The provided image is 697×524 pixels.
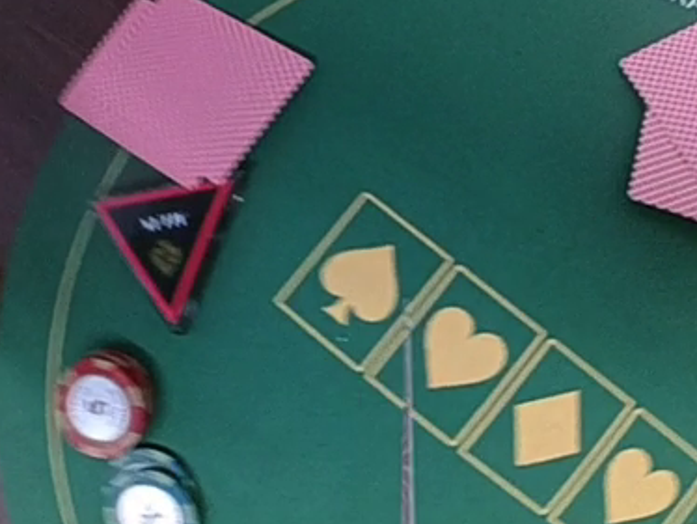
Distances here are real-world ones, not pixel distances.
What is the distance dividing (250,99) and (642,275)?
171mm

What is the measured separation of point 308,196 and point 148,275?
0.232 ft

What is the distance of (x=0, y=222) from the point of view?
0.882 feet

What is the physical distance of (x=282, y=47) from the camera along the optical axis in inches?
9.90

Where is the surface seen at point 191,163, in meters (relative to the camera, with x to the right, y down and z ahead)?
(-0.063, -0.039, 0.246)

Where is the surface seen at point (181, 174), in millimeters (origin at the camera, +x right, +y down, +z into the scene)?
(-67, -35, 246)

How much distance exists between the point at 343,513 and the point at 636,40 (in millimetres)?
229

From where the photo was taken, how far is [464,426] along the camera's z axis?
23.0cm

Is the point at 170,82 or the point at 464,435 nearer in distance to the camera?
the point at 464,435

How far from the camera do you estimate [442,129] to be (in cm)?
24.4

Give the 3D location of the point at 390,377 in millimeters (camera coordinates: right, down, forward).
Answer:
(16, 44, 236)

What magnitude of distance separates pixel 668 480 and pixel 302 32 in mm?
238

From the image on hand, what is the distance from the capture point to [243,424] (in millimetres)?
241

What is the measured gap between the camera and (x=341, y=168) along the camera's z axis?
0.812 feet

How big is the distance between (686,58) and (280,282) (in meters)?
0.194

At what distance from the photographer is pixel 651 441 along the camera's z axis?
0.220 metres

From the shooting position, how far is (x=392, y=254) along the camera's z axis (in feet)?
0.791

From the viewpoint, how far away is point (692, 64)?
231 millimetres

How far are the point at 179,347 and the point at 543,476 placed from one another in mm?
151

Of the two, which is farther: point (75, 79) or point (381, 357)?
point (75, 79)
